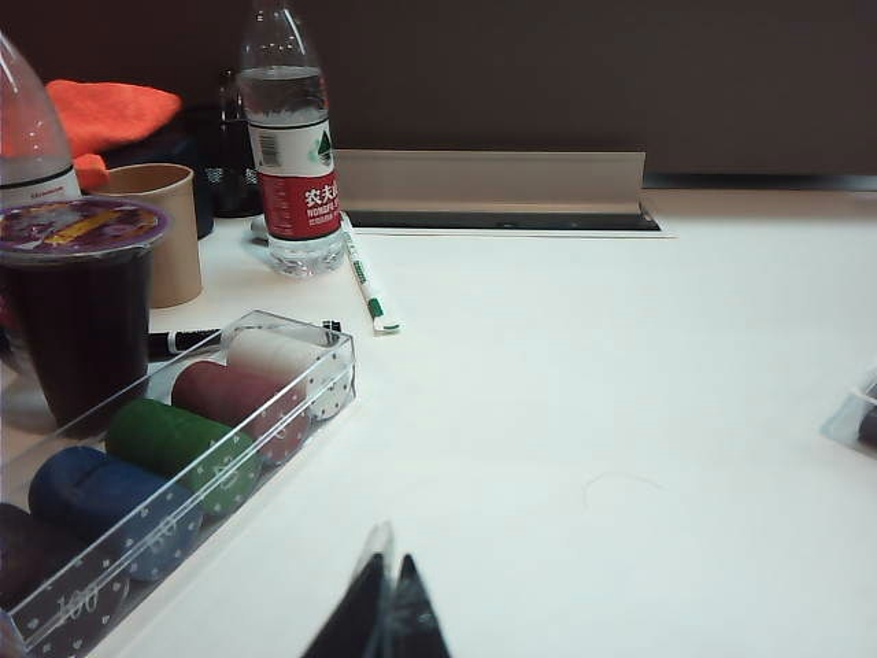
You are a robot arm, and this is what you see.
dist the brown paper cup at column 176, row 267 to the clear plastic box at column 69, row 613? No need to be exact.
roughly 29cm
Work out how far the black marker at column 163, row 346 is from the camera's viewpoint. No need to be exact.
roughly 41cm
